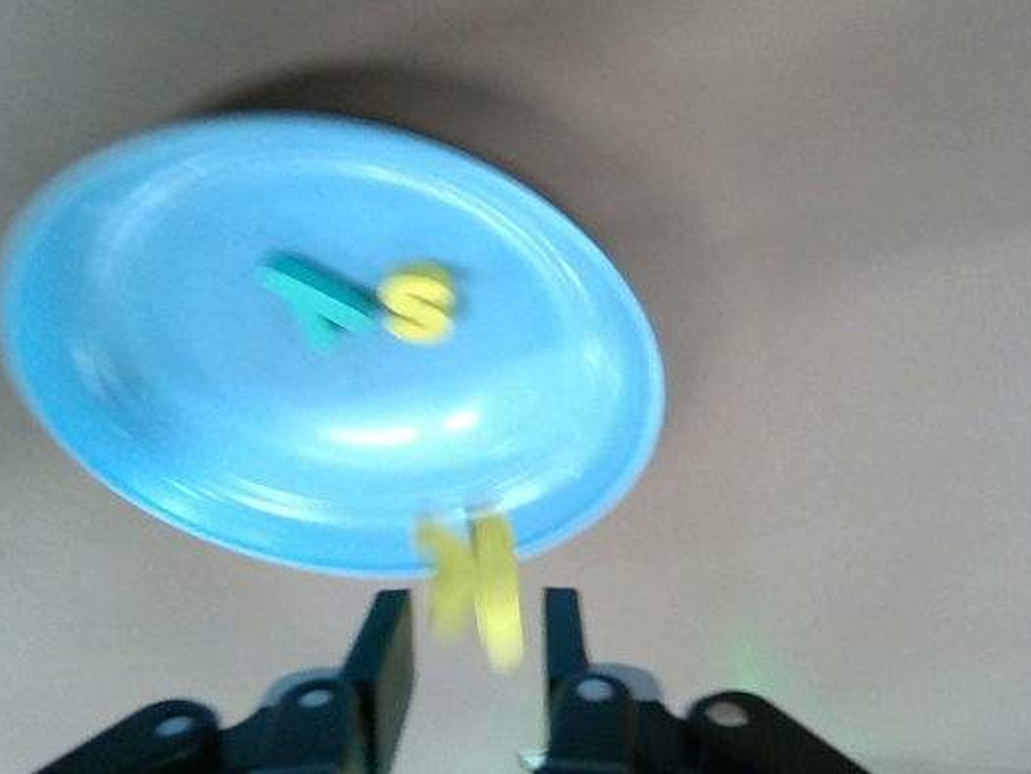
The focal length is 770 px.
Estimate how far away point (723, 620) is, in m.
0.384
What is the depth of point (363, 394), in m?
0.263
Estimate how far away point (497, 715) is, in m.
0.471
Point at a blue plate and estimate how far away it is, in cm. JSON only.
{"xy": [285, 450], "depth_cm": 28.2}
